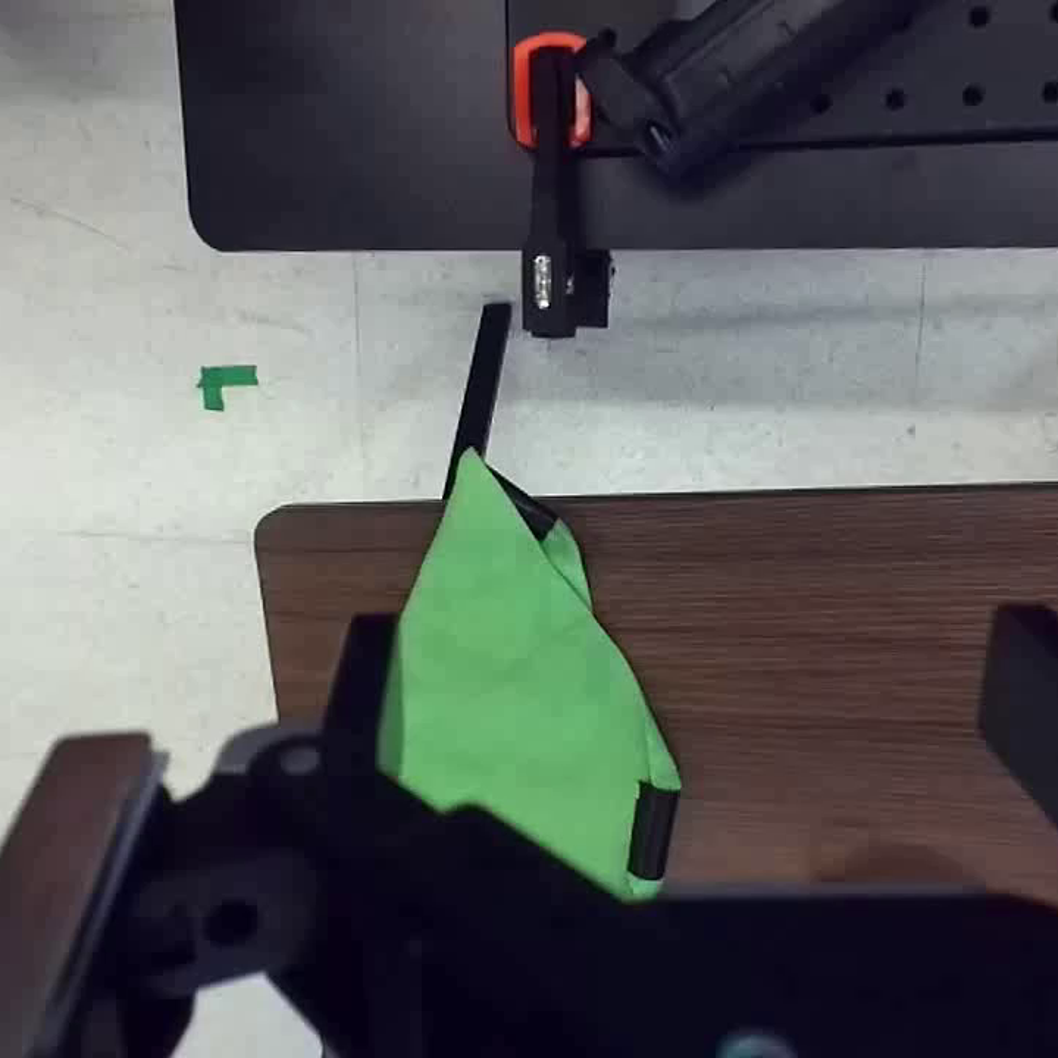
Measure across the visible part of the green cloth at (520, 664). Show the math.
Actual size ≈ 13.1 cm
Edge pixels: (399, 619), (650, 712)
Size in the image = √((650 - 399)² + (712 - 619)²) = 268 px
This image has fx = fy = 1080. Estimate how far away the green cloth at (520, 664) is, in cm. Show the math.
Depth = focal length · actual size / size in the image = 1080 · 13.1 / 268 = 52.8 cm
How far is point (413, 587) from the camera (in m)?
0.521
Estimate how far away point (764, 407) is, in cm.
113.6
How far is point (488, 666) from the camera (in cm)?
52.9
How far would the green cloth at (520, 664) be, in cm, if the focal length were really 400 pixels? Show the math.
Depth = focal length · actual size / size in the image = 400 · 13.1 / 268 = 19.6 cm
